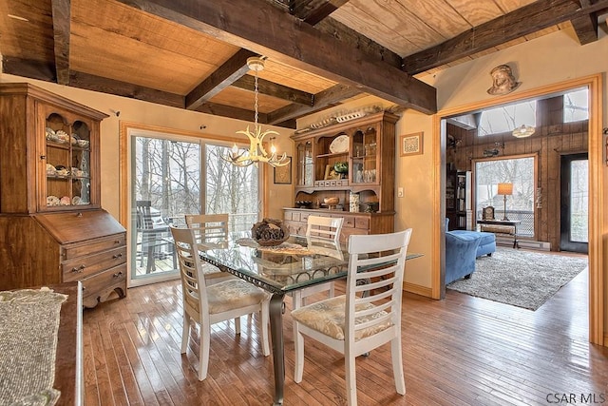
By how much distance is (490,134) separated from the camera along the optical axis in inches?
296

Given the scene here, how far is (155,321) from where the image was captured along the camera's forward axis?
278 centimetres

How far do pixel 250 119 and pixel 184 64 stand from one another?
1.75 metres

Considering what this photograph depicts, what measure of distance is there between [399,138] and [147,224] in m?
3.54

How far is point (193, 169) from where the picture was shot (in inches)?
171

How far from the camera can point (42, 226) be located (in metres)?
2.63

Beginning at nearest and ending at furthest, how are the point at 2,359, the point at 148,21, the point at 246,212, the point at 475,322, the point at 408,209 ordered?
the point at 2,359
the point at 148,21
the point at 475,322
the point at 408,209
the point at 246,212

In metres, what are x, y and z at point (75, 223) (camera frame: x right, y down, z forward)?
(-2.25, 0.21, 2.92)

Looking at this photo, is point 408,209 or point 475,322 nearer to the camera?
point 475,322

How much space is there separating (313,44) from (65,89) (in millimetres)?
2927

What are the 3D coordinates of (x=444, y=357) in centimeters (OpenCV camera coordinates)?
(104, 115, 221)

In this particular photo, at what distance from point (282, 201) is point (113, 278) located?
2713mm

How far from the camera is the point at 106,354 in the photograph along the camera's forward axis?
7.24 feet

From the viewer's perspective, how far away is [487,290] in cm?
374

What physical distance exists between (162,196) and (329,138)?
265cm

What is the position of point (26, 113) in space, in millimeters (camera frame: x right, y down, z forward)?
(-2457, -790, 2621)

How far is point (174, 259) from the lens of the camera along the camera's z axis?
423cm

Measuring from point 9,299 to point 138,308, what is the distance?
217 cm

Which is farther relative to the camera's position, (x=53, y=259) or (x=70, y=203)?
(x=70, y=203)

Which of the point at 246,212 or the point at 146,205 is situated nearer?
the point at 146,205

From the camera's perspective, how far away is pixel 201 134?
4.32 meters

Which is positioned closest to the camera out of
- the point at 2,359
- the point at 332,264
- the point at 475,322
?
the point at 2,359

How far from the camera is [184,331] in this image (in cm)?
222
